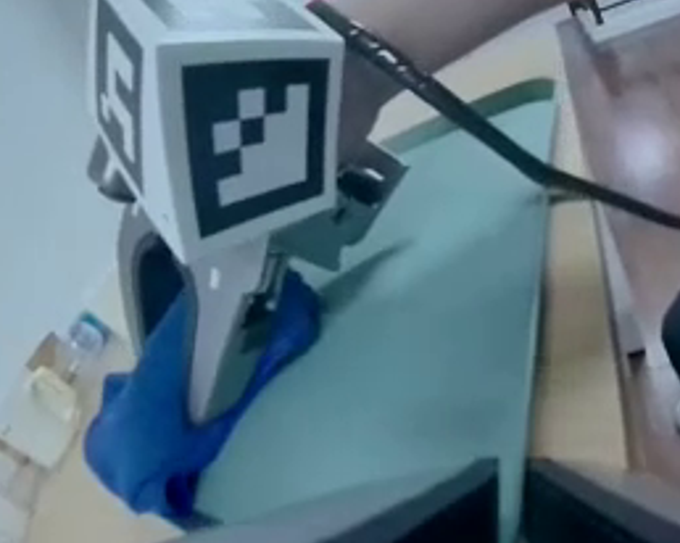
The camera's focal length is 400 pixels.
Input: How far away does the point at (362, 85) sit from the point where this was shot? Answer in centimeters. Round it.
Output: 17 cm.
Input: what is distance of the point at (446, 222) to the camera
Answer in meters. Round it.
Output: It's 0.21 m away.
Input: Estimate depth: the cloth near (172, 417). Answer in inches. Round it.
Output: 8 in.
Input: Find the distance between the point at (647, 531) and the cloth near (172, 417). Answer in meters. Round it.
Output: About 0.21 m, straight-line.
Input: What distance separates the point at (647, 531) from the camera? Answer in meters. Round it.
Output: Its depth is about 0.05 m.
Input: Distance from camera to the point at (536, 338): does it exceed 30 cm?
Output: No.
